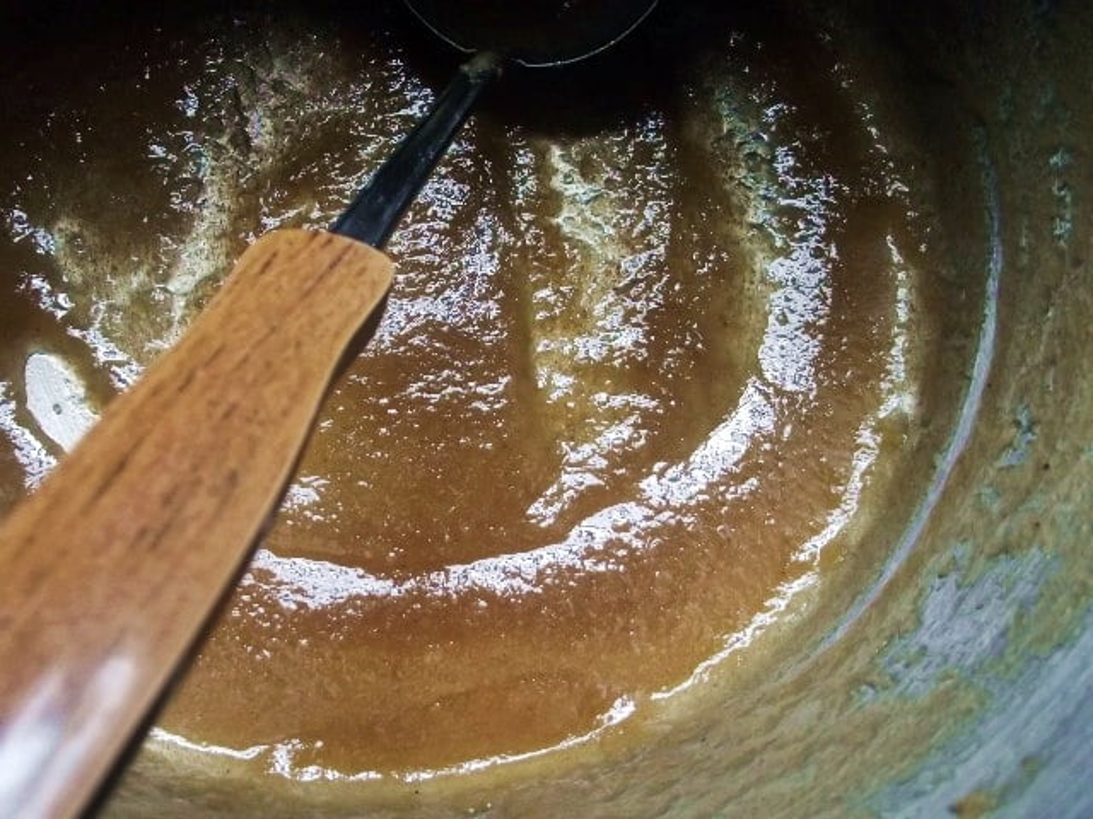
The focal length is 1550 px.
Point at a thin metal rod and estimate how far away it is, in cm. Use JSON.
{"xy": [415, 157], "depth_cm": 47.8}
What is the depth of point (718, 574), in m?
0.581
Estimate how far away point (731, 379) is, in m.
0.606
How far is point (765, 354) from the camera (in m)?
0.611
